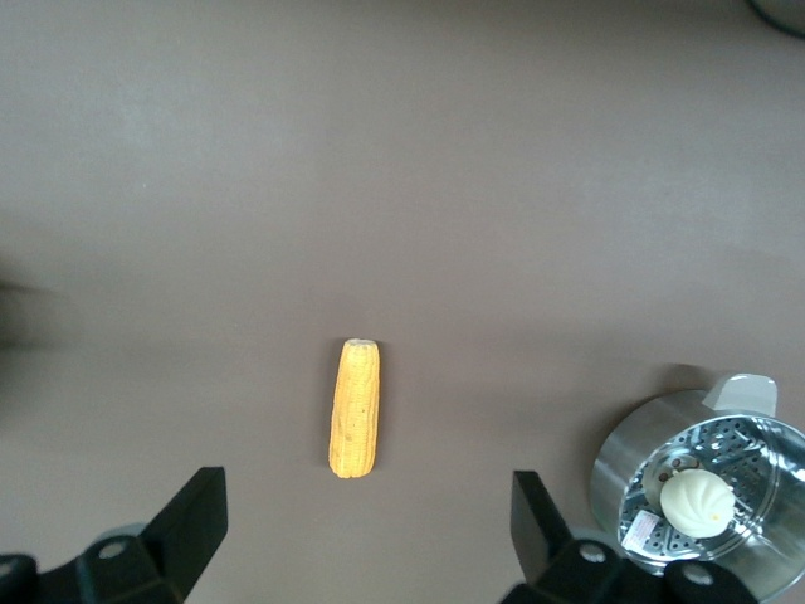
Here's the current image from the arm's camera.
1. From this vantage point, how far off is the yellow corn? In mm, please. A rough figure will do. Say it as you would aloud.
Five hundred twelve millimetres.
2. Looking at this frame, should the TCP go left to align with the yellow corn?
Yes.
